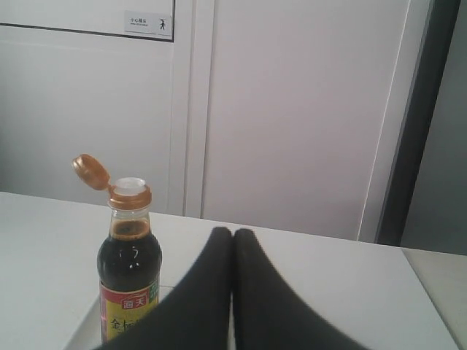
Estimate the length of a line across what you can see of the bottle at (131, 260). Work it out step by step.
True size: about 6.4 cm
Endpoints: (97, 260), (161, 260)
Apparent size = 161 - 97 = 64 px
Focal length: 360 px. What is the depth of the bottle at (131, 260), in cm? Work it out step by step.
Distance from the camera = focal length * true size / apparent size = 360 * 6.4 / 64 = 36.0 cm
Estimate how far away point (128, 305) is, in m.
0.370
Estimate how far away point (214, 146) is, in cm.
124.4
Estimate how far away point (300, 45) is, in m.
1.112
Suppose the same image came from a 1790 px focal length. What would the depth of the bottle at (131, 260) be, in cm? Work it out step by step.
Distance from the camera = focal length * true size / apparent size = 1790 * 6.4 / 64 = 179.0 cm
